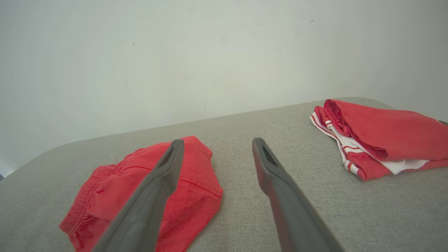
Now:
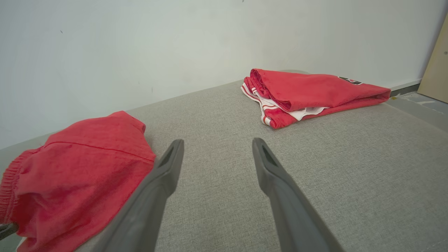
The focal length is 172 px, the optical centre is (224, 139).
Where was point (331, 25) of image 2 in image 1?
[410, 51]
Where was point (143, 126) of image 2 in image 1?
[211, 153]
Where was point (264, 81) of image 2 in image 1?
[344, 115]
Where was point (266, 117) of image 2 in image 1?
[351, 164]
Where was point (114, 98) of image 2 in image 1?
[171, 108]
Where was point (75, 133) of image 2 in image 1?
[152, 159]
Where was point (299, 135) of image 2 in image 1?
[395, 193]
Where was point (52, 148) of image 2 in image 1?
[131, 175]
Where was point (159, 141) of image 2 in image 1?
[222, 170]
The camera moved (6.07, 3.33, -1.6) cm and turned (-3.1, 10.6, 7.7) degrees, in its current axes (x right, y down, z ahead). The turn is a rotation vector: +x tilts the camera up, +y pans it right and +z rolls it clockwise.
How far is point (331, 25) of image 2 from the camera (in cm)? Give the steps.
Match in image 1: (410, 51)
Lens distortion: too large to triangulate
Depth ~ 62.2 cm
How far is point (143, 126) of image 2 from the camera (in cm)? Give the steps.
Match in image 1: (211, 153)
Lens distortion: small
Corrected for the turn = (211, 153) rotated by (3.1, -10.6, -7.7) degrees = (180, 148)
Parallax in x = 180 - 143 = 37 px
Pixels from centre = 180 - 224 = -44 px
Depth = (focal length * move right - pixels from centre * move ahead) / parallax = (172 * 6.07 - (-44) * (-1.6)) / 37 = (1044.04 - 70.4) / 37 = 973.64 / 37 = 26.3 cm
